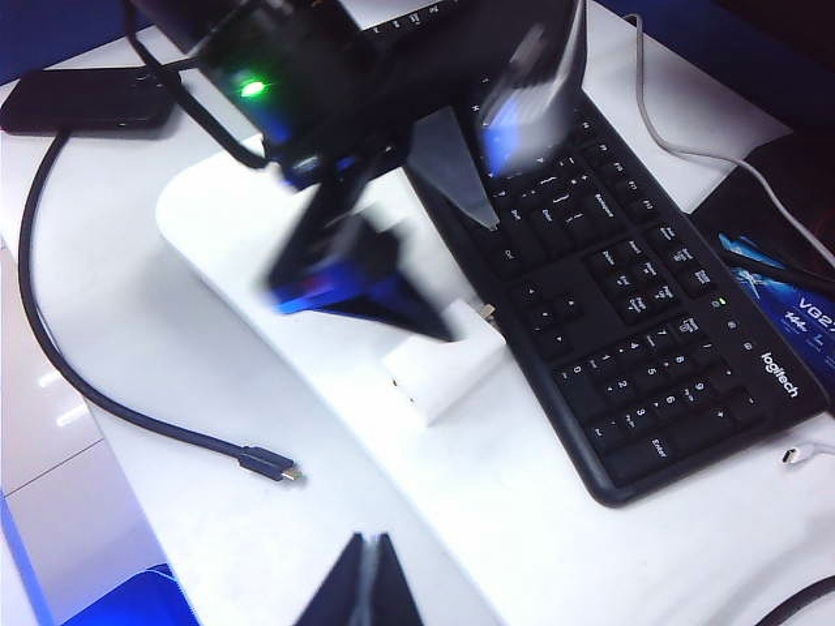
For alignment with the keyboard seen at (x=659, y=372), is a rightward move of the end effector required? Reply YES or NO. YES
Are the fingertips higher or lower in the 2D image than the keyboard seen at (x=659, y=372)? lower
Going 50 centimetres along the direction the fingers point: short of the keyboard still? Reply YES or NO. NO
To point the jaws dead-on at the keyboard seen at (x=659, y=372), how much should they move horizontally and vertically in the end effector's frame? right 14.5 centimetres, down 13.6 centimetres
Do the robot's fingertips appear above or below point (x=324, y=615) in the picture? above
